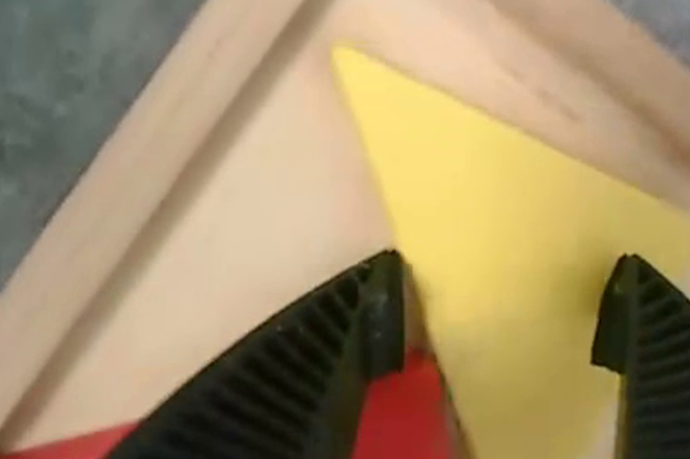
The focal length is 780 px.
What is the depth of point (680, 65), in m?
0.136
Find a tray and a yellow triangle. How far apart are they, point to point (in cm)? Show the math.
Tray: pixel (220, 71), depth ≈ 11.8 cm
Yellow triangle: pixel (492, 189), depth ≈ 12.8 cm
Offset in the image plane ≈ 4.6 cm
Depth offset = 12.8 - 11.8 = 1.0 cm
Straight-line distance = √(offset in the image plane² + depth offset²) = √(4.6² + 1.0²) = 4.7 cm
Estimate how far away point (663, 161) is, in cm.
14.4
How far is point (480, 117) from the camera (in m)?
0.129
